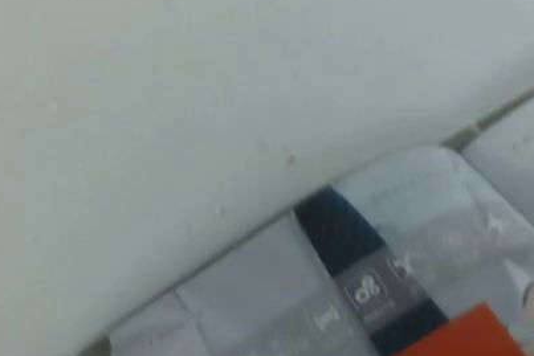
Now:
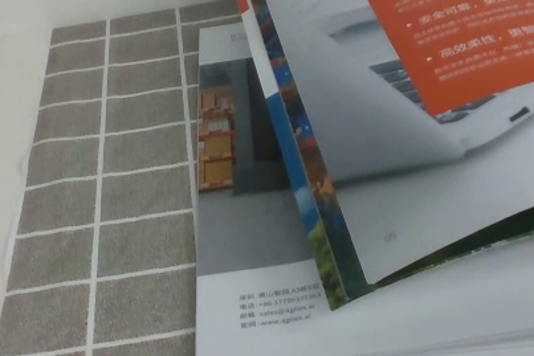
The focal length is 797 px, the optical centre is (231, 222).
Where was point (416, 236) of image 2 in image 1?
out of view
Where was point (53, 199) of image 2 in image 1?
out of view
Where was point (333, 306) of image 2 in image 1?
out of view
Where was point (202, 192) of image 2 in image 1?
out of view
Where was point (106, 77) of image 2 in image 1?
out of view
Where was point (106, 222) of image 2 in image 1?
out of view
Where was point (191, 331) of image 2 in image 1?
out of view
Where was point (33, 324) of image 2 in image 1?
out of view
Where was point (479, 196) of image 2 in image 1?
out of view
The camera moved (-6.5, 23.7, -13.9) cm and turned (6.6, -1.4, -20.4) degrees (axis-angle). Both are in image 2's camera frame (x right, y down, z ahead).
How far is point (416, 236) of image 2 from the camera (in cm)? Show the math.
Match in image 1: out of view, so can't triangulate
Estimated depth ≈ 30.5 cm
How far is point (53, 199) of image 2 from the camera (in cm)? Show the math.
Match in image 1: out of view, so can't triangulate
Estimated depth ≈ 41.0 cm
